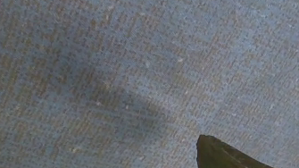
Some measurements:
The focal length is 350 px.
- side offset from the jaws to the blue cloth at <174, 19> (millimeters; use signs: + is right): 35
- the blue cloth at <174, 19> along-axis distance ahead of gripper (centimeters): 3.7
